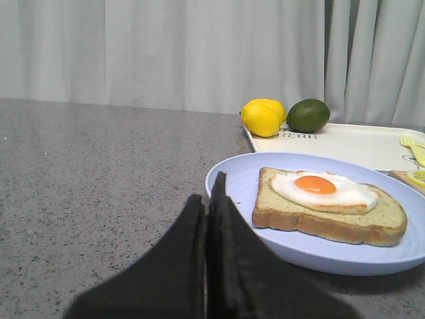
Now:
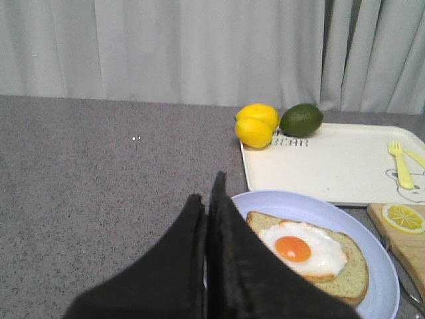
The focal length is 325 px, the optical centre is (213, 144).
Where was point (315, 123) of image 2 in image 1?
[323, 116]
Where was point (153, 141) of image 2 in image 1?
[156, 130]
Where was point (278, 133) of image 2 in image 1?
[285, 130]
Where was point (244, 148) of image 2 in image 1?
[252, 136]
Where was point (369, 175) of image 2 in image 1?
[385, 157]
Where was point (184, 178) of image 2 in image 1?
[189, 153]
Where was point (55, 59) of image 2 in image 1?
[61, 61]
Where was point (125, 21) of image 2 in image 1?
[134, 24]
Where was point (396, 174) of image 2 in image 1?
[413, 158]
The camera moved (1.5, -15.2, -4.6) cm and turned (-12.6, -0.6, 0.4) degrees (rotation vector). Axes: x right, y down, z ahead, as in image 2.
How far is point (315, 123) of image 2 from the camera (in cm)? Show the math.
Same point in image 1: (323, 116)
Lens distortion: small
With the camera's turn undone = (323, 116) rotated by (12.6, 0.6, -0.4) degrees = (331, 40)
Shift in y = 40 - 123 = -83 px
Pixels from centre = 40 - 144 = -104 px
Depth = (focal length · move down - pixels from centre · move ahead) / shift = (325 · (-15.2) - (-104) · (-4.6)) / (-83) = (-4940 - 478.4) / (-83) = -5418.4 / (-83) = 65.3 cm
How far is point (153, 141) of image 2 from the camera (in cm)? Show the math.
Same point in image 1: (156, 130)
Lens distortion: small
With the camera's turn undone = (156, 130) rotated by (12.6, 0.6, -0.4) degrees = (157, 57)
Shift in y = 57 - 141 = -84 px
Pixels from centre = 57 - 144 = -87 px
Depth = (focal length · move down - pixels from centre · move ahead) / shift = (325 · (-15.2) - (-87) · (-4.6)) / (-84) = (-4940 - 400.2) / (-84) = -5340.2 / (-84) = 63.6 cm
